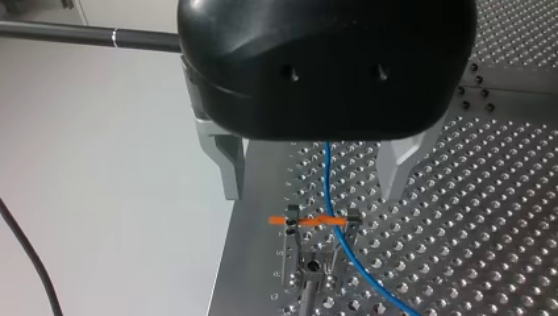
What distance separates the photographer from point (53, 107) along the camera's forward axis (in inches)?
20.51

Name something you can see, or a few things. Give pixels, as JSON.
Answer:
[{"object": "cable", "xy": [327, 175]}]

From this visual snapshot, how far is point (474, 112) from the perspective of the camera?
1.606 ft

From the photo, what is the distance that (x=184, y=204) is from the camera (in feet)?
1.36

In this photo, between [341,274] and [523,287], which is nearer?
[341,274]

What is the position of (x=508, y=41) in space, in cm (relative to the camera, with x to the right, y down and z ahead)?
(34.3, -19.6, 61.1)

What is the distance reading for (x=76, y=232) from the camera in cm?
38.9

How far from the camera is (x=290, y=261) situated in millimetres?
194

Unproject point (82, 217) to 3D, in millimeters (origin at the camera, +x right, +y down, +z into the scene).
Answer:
(-202, 48, 402)

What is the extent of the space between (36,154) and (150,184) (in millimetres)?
146

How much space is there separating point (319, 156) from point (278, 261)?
0.14m

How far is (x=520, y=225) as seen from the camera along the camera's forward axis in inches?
14.99

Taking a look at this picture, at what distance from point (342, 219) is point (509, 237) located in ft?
0.87

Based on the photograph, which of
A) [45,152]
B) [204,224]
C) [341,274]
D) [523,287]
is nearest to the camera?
[341,274]

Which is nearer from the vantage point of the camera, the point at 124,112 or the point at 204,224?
the point at 204,224

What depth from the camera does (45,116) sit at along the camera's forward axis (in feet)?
1.67

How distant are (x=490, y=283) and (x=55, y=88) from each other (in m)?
0.57

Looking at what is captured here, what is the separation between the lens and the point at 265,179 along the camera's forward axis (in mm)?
403
